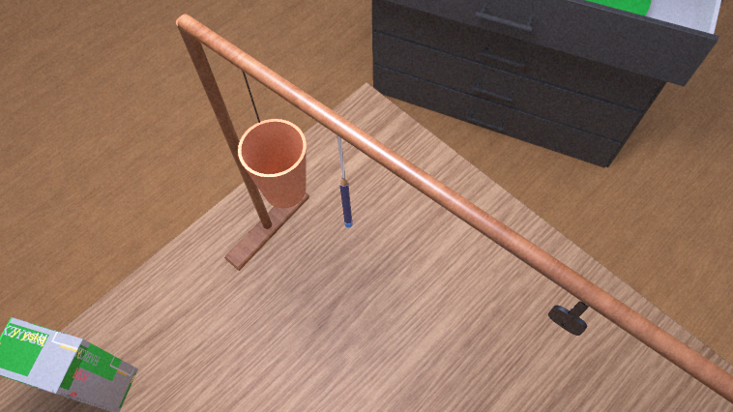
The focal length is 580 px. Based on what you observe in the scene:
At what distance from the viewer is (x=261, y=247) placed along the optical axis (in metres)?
0.88

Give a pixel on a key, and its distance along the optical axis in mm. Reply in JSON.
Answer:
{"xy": [570, 317], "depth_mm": 423}

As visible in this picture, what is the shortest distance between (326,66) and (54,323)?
3.633 feet

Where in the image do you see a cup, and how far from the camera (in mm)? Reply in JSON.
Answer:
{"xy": [274, 157], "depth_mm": 610}

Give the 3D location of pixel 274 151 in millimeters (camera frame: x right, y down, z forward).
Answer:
(-97, -58, 603)

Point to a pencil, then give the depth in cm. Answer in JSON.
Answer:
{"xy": [346, 202], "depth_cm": 56.1}

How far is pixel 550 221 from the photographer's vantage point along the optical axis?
63.71 inches

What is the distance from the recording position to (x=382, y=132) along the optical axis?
3.191ft

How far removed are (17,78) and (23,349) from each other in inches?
62.65

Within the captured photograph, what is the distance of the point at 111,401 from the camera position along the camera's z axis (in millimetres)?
750

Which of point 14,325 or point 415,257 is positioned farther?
point 415,257

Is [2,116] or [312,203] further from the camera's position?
[2,116]

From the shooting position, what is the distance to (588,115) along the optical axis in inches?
60.05

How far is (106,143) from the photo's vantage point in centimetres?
177.0

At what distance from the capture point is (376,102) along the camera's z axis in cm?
100.2

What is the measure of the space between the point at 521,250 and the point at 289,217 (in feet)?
1.82

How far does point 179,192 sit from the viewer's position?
66.33 inches

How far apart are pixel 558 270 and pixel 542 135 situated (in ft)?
4.47

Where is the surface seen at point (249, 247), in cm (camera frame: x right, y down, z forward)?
(-17.7, 6.2, 87.1)

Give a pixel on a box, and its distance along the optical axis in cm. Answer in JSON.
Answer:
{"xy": [61, 365], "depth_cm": 63.6}
